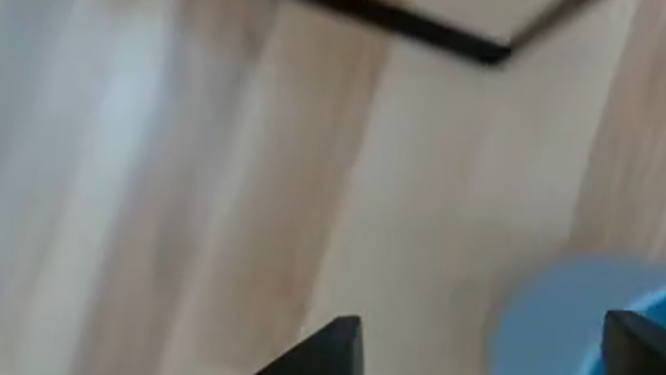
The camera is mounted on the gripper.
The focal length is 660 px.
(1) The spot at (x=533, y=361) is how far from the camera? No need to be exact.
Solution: 20 cm.
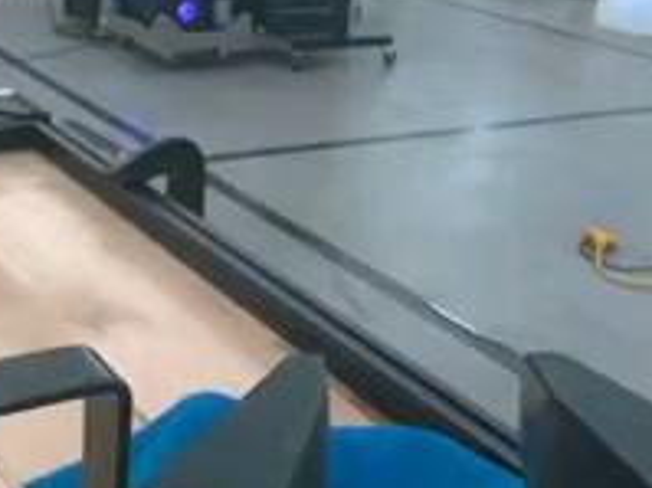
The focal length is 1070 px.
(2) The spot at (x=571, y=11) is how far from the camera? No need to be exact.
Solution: 625 cm.
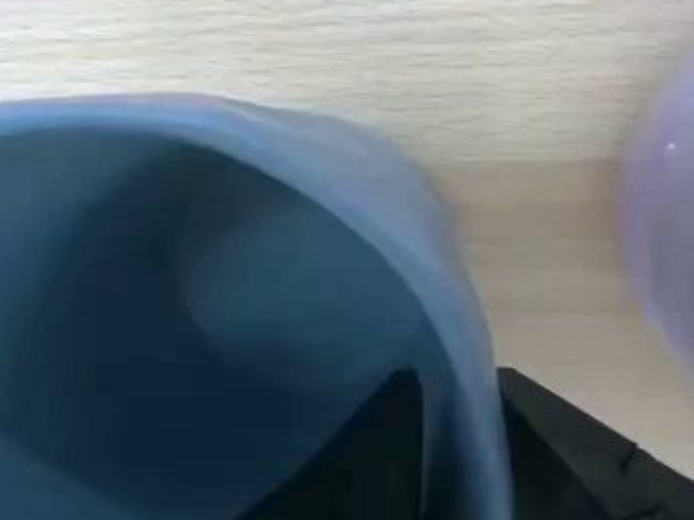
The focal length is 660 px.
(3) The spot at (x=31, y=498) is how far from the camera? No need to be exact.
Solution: 12 cm.
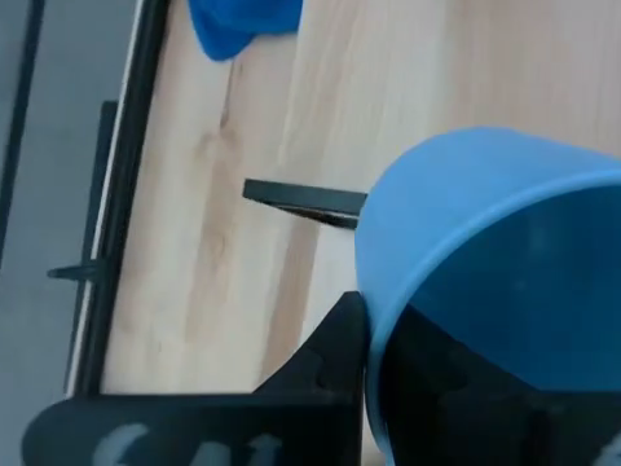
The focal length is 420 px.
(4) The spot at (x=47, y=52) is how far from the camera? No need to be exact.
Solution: 181 cm.
